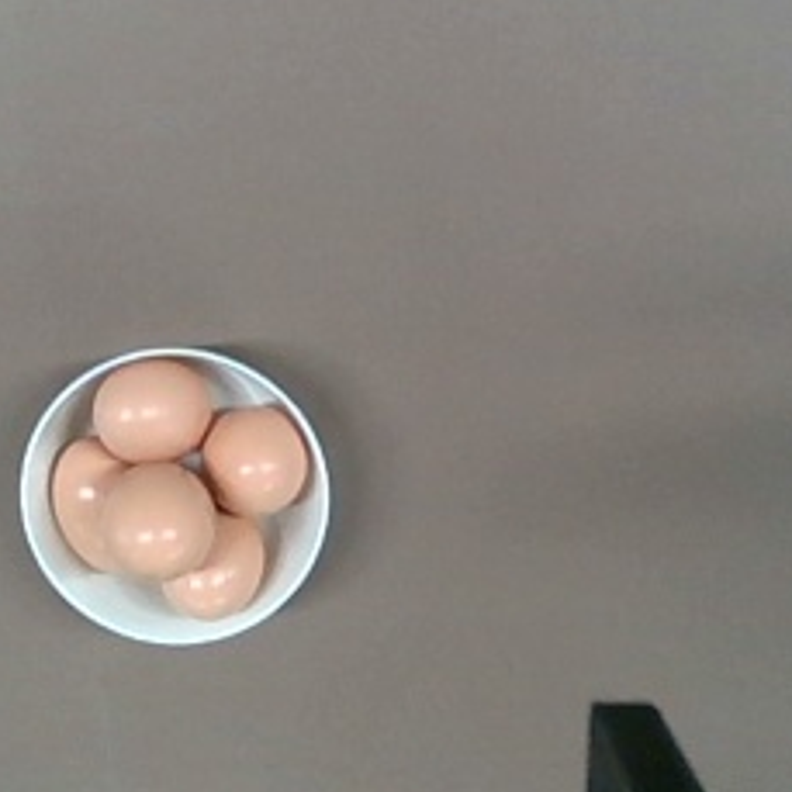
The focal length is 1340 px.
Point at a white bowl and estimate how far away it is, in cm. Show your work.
Location: (122, 603)
Edge pixels: (22, 496), (326, 496)
Size in the image = 326 − 22 = 304 px
True size ≈ 11.9 cm
Depth = focal length × true size / size in the image = 1340 × 11.9 / 304 = 52.5 cm
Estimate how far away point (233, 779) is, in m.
0.582
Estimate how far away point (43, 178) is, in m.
0.542
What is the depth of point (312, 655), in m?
0.573
